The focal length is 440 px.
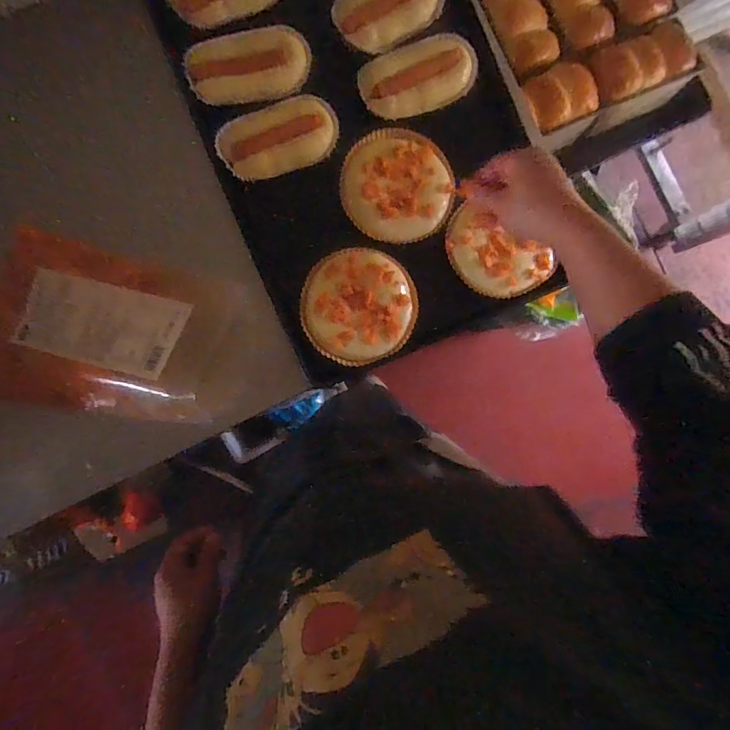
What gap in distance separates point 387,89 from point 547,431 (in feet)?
3.10

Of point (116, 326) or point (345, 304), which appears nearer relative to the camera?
point (116, 326)

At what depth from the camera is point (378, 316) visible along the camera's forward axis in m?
0.57

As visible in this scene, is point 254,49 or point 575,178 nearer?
point 254,49

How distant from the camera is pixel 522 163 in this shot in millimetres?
463

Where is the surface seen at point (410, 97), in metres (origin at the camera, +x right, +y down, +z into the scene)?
(0.060, -0.352, 0.580)

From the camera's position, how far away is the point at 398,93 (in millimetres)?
579

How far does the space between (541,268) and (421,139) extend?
9.30 inches

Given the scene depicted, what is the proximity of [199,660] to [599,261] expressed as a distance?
0.57 m

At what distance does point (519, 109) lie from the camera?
0.60 m

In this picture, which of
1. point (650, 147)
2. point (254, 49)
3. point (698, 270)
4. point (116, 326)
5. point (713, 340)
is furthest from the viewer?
point (698, 270)

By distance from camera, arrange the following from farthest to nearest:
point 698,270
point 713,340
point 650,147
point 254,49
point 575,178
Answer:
point 698,270 → point 650,147 → point 575,178 → point 254,49 → point 713,340

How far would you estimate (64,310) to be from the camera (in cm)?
50.4

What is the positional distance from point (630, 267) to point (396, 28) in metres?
0.45

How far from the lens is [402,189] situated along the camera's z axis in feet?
1.90

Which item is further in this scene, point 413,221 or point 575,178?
point 575,178

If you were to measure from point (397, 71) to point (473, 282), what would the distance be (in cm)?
29.0

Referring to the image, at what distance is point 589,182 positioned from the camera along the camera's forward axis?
110.2 centimetres

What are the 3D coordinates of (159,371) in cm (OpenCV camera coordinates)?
(-22.3, 0.7, 46.9)

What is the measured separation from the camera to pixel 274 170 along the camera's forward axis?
1.890ft

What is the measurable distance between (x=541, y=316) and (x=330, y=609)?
3.253ft

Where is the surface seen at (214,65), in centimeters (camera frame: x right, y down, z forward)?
(-18.9, -37.5, 55.0)

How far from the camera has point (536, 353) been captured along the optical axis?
1.15m
